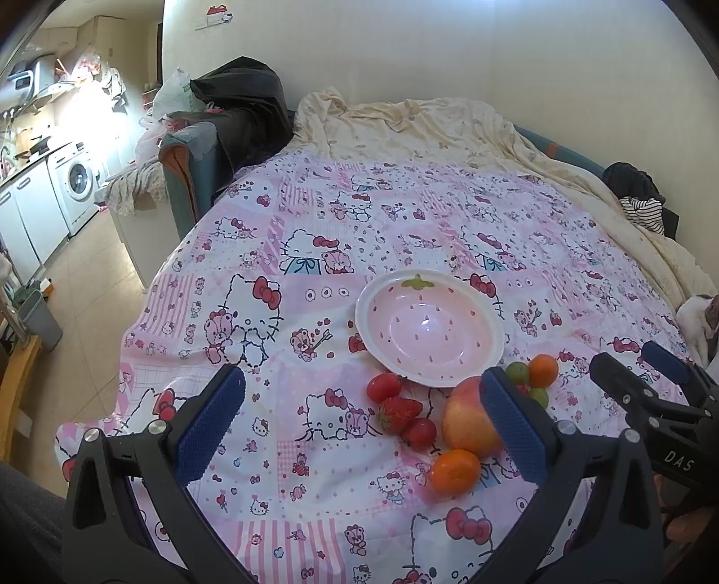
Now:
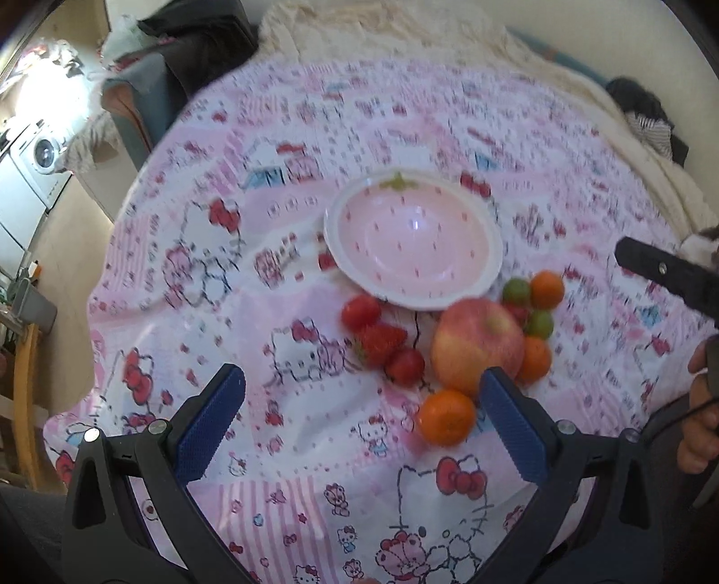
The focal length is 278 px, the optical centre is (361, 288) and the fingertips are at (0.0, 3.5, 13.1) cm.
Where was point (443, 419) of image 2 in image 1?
[452, 471]
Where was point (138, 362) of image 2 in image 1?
[173, 401]
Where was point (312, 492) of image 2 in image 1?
[333, 532]
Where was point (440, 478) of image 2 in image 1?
[449, 525]
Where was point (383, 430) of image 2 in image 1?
[399, 483]
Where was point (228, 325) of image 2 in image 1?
[267, 385]
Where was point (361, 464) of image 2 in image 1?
[380, 510]
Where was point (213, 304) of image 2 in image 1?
[252, 367]
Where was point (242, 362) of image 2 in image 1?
[277, 418]
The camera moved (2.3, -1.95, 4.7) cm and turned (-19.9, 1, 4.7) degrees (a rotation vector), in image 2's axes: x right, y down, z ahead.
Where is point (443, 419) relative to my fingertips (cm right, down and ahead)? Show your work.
In image 1: (452, 471)
Lens distortion: too large to triangulate
Depth by eye ≈ 17.0 cm
Right of the camera ≈ 5.7 cm
Down from the camera ≈ 9.0 cm
Offset = (right, down, depth) − fingertips = (5.7, 9.0, 17.0) − (0.0, 3.5, 13.1) = (5.7, 5.5, 3.9) cm
Would closing now pinch that exact spot? no
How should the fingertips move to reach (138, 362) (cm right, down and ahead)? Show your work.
In image 1: (173, 401)
Lens distortion: too large to triangulate
Depth by eye ≈ 18.5 cm
Right of the camera ≈ -20.3 cm
Down from the camera ≈ 6.7 cm
Offset = (right, down, depth) − fingertips = (-20.3, 6.7, 18.5) − (0.0, 3.5, 13.1) = (-20.3, 3.2, 5.4) cm
Would closing now pinch that exact spot? no
